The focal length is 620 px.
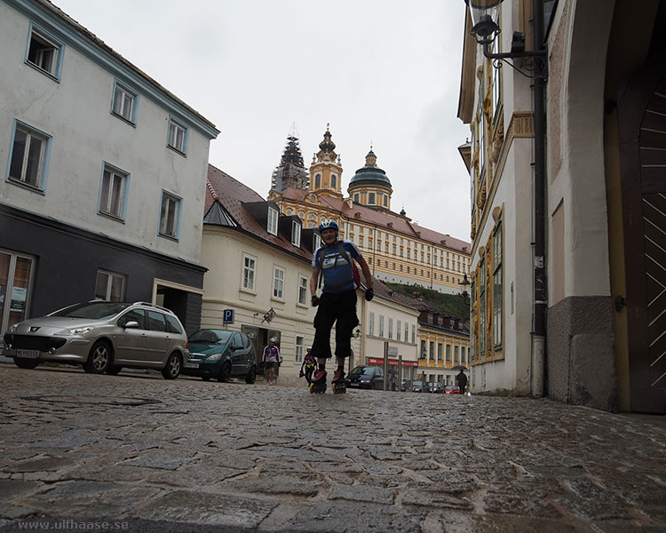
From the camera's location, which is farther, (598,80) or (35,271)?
(35,271)

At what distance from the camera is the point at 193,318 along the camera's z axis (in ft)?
77.9

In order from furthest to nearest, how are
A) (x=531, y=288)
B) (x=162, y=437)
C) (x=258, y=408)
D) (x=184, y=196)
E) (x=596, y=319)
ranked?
(x=184, y=196) → (x=531, y=288) → (x=596, y=319) → (x=258, y=408) → (x=162, y=437)

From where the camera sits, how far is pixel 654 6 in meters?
6.35

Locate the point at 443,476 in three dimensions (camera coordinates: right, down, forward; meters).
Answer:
(0.46, 0.87, 2.57)

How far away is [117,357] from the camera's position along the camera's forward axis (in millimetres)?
12969

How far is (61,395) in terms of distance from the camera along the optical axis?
576 centimetres

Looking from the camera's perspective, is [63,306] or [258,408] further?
[63,306]

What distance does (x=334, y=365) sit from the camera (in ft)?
119

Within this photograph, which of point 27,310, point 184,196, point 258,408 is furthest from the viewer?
point 184,196

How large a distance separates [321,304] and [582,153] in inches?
137

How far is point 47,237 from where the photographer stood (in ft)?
55.1

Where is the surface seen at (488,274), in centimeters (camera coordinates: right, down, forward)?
(341, 18, 1366)

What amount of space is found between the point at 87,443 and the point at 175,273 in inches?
785

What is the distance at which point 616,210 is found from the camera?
6816 millimetres

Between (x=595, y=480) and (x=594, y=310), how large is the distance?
435cm

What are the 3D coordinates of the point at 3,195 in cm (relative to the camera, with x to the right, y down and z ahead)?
(-821, -176, 1557)

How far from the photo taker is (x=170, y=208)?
22719 millimetres

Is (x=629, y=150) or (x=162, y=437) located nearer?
(x=162, y=437)

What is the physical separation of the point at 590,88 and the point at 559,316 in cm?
258

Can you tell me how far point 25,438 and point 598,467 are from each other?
109 inches

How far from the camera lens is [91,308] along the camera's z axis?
1320cm

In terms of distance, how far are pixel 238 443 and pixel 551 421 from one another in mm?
2792
